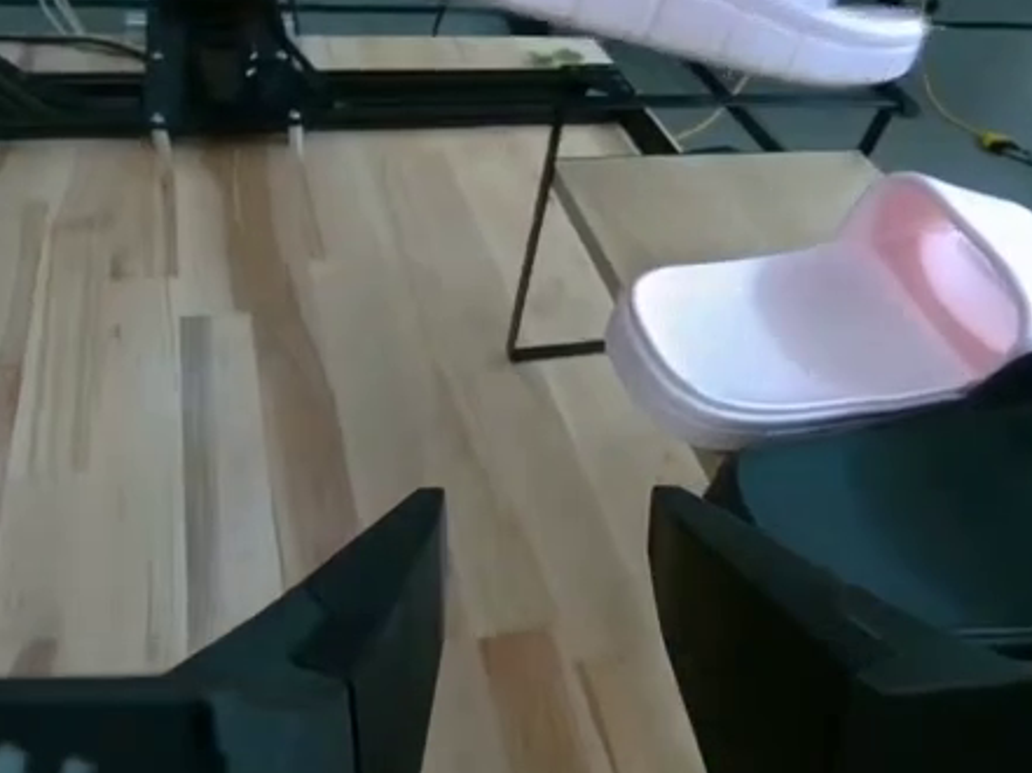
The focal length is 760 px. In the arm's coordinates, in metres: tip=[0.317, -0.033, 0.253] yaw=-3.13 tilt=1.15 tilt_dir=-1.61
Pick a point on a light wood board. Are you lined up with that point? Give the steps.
Light wood board: at (94, 385)
Spot straight below the gripper: below the picture
Offset right in the picture ≈ -0.213 m
Offset up in the picture ≈ 0.246 m
Picture right, in the arm's axes = (cos(yaw), sin(yaw)) = (cos(-3.13), sin(-3.13)) = (-1.000, -0.012)
Picture up, in the arm's axes = (-sin(yaw), cos(yaw)) = (0.012, -1.000)
Move = offset right × picture right + offset up × picture up = -0.213 × (-1.000, -0.012) + 0.246 × (0.012, -1.000) = (0.216, -0.243) m
New position = tip + move = (0.317, -0.033) + (0.216, -0.243) = (0.533, -0.276) m
Distance to move = √(0.216² + (-0.243)²) = 0.325 m
Lined up (within 0.02 m)? 0.325 ≥ 0.02, so no
